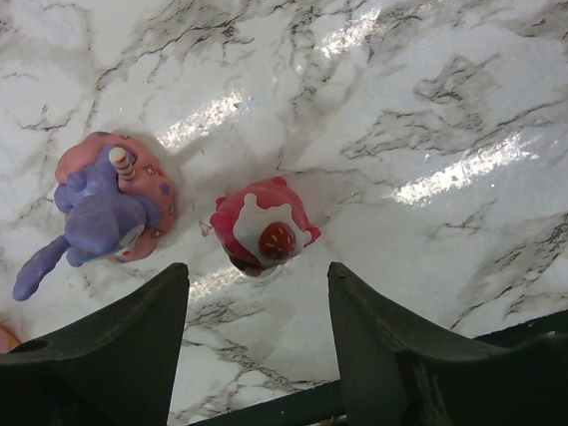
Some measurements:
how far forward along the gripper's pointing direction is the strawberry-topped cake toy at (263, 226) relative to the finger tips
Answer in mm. It's 7 mm.
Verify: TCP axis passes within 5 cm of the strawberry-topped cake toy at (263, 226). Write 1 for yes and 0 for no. 1
